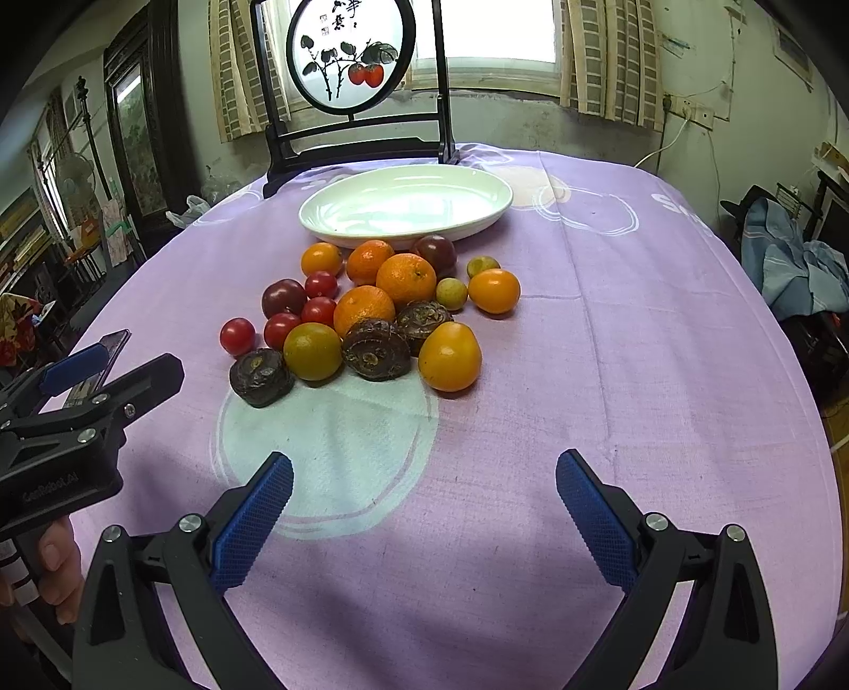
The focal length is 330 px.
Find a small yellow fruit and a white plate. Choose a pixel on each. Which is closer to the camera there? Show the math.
Small yellow fruit: at (452, 293), depth ≈ 24.0 cm
White plate: at (399, 204), depth ≈ 39.5 cm
Compare the depths: 24.0 < 39.5
Closer: small yellow fruit
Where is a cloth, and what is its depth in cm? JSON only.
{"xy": [425, 557], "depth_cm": 13.7}
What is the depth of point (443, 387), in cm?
19.0
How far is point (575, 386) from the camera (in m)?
0.197
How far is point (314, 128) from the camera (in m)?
0.477
